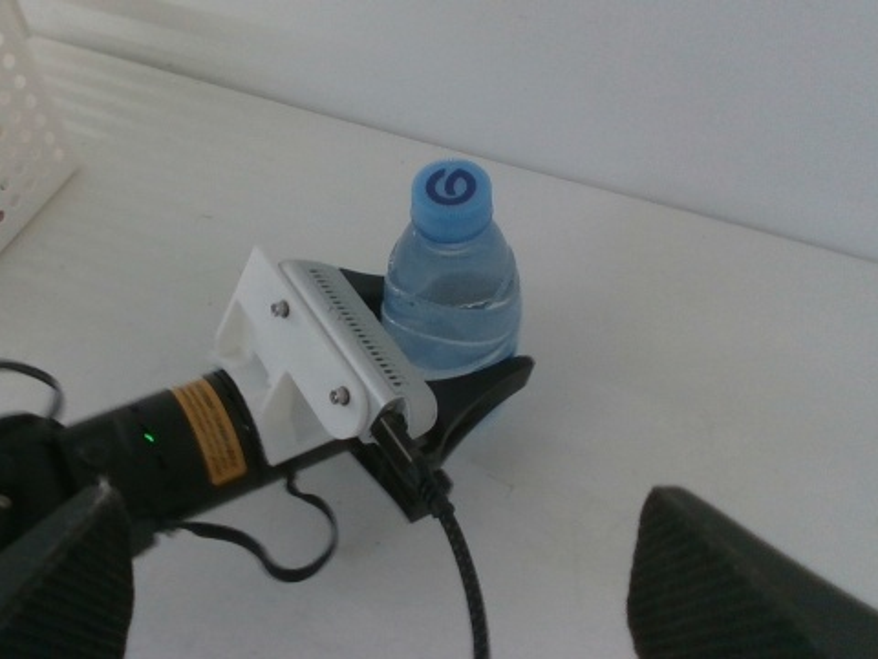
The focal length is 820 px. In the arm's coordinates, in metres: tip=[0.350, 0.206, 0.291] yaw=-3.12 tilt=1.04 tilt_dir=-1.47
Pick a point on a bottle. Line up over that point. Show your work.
Bottle: at (452, 291)
Going straight down, the gripper lands: below the image
Offset right in the image ≈ 0.023 m
Offset up in the image ≈ 0.181 m
Image right, in the arm's axes = (cos(yaw), sin(yaw)) = (cos(-3.12), sin(-3.12)) = (-1.000, -0.022)
Image up, in the arm's axes = (-sin(yaw), cos(yaw)) = (0.022, -1.000)
Move = offset right × image right + offset up × image up = 0.023 × (-1.000, -0.022) + 0.181 × (0.022, -1.000) = (-0.019, -0.182) m
New position = tip + move = (0.350, 0.206) + (-0.019, -0.182) = (0.331, 0.024) m
Length of the move = √((-0.019)² + (-0.182)²) = 0.183 m
Lined up before moving (within 0.02 m)? 0.183 ≥ 0.02, so no
